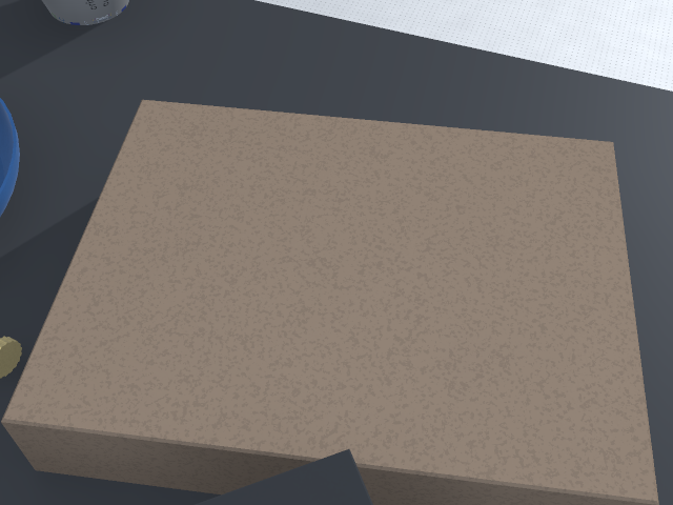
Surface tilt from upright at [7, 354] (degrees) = 0
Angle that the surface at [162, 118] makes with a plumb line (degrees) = 90
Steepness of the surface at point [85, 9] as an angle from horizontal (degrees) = 76
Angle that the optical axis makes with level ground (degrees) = 51
